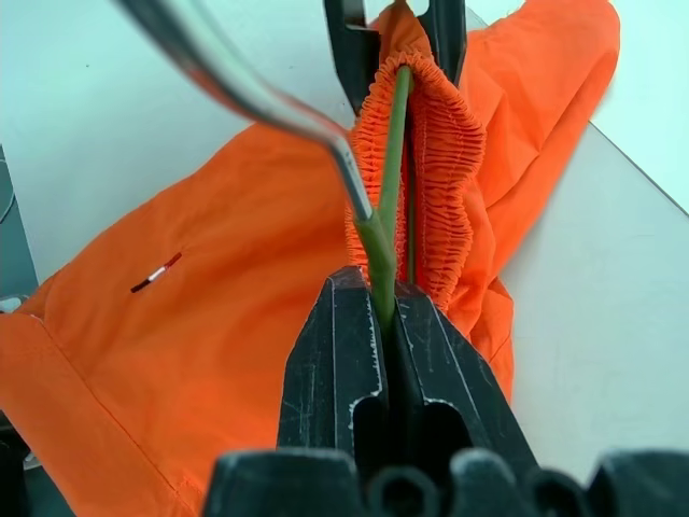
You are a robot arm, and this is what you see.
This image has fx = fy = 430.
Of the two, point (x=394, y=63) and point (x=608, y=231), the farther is point (x=608, y=231).
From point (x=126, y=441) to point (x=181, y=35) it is 20 centimetres.
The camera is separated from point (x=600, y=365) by 25 centimetres.
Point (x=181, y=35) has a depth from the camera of 8 centimetres.
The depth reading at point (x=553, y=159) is 27 centimetres.
